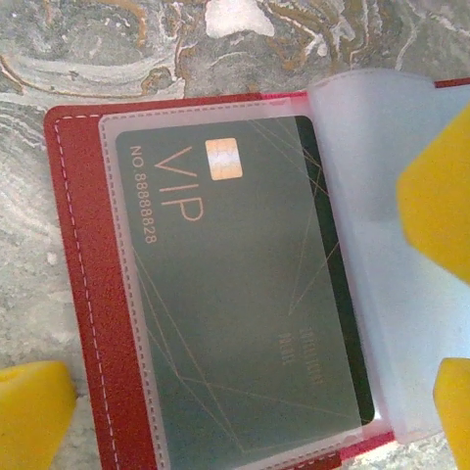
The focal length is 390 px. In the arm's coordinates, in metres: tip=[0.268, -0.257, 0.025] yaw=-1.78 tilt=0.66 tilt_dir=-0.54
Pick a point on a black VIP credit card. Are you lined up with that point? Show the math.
Black VIP credit card: at (259, 367)
Where the gripper would land if lowered straight down: (246, 377)
Offset right in the picture ≈ 0.003 m
Offset up in the picture ≈ 0.003 m
Picture right, in the arm's axes = (cos(yaw), sin(yaw)) = (cos(-1.78), sin(-1.78)) = (-0.208, -0.978)
Picture up, in the arm's axes = (-sin(yaw), cos(yaw)) = (0.978, -0.208)
Move = offset right × picture right + offset up × picture up = 0.003 × (-0.208, -0.978) + 0.003 × (0.978, -0.208) = (0.002, -0.004) m
New position = tip + move = (0.268, -0.257) + (0.002, -0.004) = (0.270, -0.261) m
Distance to move = √(0.002² + (-0.004)²) = 0.004 m
Lined up (within 0.02 m)? 0.004 < 0.02, so yes
